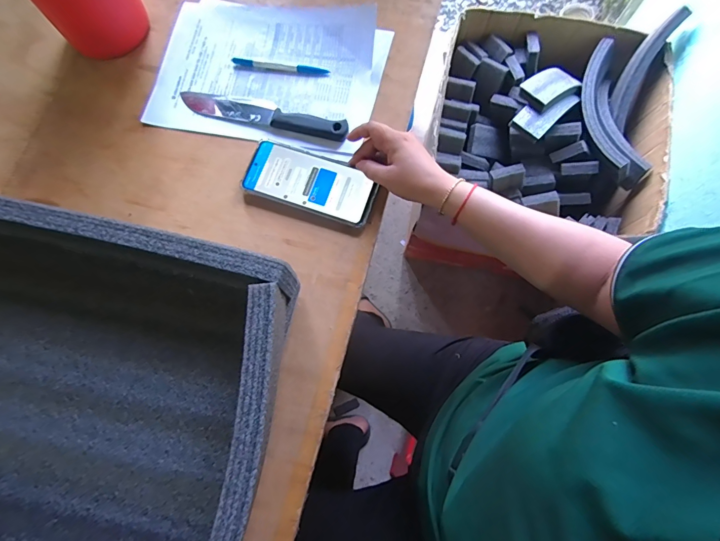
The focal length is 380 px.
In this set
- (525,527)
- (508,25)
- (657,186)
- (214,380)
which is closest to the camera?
(525,527)

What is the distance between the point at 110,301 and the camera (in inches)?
17.40

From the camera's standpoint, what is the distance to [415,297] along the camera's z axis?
121.1 cm

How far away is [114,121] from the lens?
20.53 inches

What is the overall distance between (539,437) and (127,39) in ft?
2.242

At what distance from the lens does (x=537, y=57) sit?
36.66 inches

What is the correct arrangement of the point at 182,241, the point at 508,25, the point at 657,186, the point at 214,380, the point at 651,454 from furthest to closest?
the point at 508,25, the point at 657,186, the point at 214,380, the point at 182,241, the point at 651,454

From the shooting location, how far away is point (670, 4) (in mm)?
1055

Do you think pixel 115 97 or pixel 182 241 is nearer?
pixel 182 241

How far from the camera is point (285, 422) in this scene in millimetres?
427

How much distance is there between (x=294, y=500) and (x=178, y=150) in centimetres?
45.2

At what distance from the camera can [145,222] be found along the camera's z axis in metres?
0.488

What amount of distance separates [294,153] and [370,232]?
143 millimetres

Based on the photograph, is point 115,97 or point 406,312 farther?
point 406,312

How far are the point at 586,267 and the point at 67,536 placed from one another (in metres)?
0.579

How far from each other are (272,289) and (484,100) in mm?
863

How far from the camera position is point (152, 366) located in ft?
1.388

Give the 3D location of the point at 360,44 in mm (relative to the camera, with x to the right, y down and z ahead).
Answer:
(0, -314, 532)

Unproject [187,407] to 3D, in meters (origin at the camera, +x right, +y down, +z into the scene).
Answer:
(-0.183, 0.145, 0.405)

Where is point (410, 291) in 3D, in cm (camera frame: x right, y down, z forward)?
(16.1, 6.5, 121.8)

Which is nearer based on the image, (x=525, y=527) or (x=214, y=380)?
(x=525, y=527)

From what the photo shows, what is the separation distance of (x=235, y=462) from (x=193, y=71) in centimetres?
51.2

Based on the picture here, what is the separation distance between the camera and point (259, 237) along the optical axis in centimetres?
48.3
